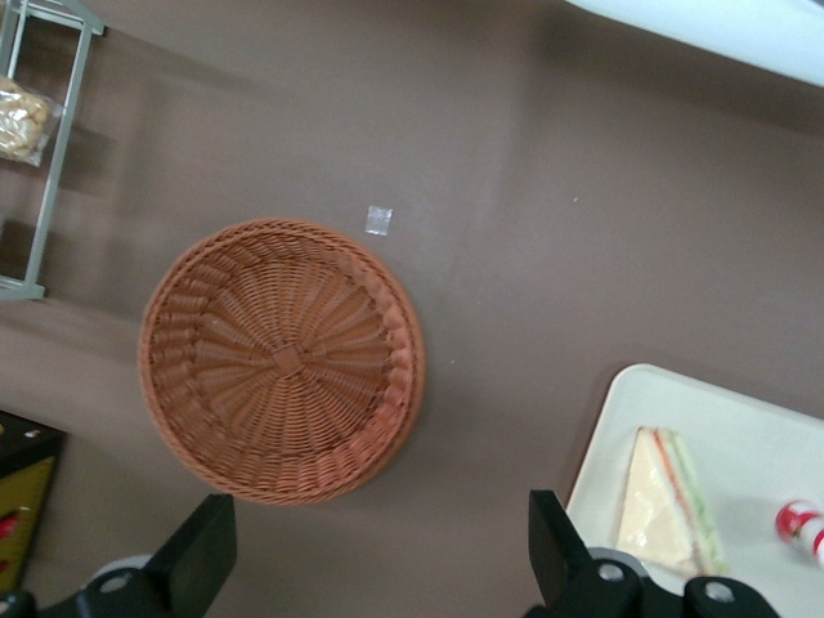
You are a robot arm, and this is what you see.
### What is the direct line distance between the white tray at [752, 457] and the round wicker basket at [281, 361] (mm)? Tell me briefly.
Best guess: 535 mm.

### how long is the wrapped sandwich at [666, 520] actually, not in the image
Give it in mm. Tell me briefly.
160 mm end to end.

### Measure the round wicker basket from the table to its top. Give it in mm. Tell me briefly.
Its top is 58 mm up.

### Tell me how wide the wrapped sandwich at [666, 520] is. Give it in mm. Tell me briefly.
I'd estimate 96 mm.

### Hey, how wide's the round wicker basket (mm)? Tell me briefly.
Looks like 293 mm.

